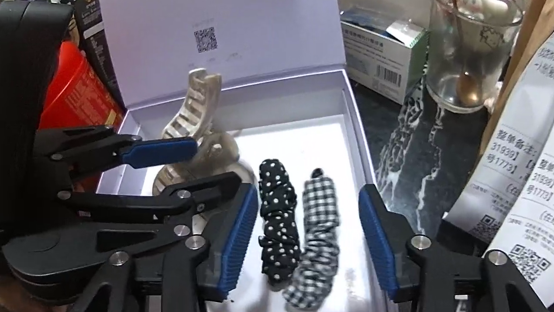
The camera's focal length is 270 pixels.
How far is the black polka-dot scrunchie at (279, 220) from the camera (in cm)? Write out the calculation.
Actual size ≈ 2.2 cm
Edge pixels: (263, 225), (296, 223)
Size in the image = √((296 − 263)² + (225 − 223)²) = 33 px
Depth = focal length × actual size / size in the image = 270 × 2.2 / 33 = 18.0 cm
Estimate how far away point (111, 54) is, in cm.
21.0
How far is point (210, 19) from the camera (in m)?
0.20
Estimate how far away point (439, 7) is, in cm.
18.8
